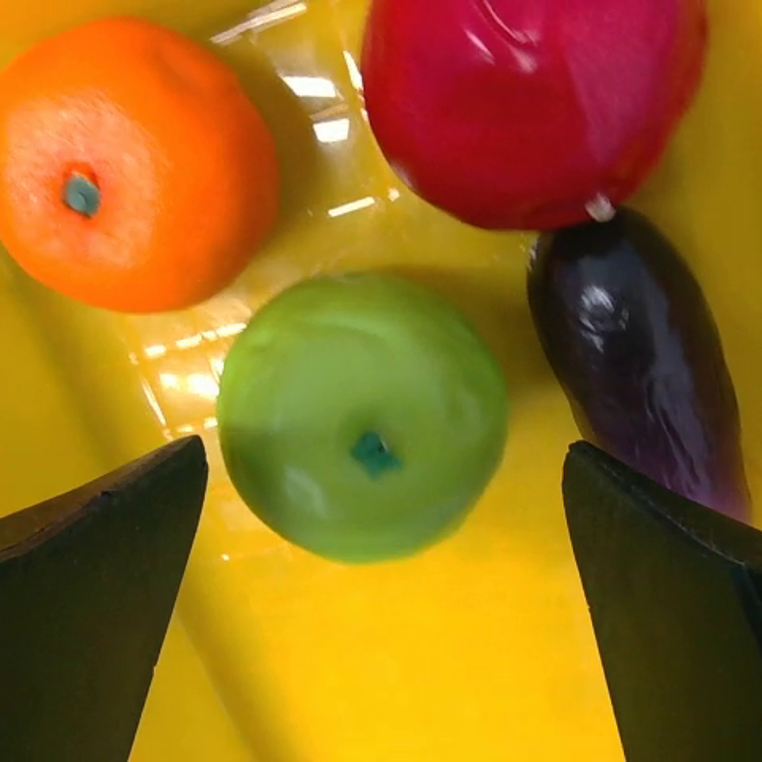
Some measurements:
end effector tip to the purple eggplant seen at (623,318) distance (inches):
2.7
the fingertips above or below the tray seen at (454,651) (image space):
above
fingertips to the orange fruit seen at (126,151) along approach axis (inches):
1.9
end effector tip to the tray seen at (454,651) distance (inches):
5.3
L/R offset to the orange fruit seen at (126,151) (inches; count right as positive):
-2.3
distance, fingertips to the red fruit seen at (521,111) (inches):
3.2
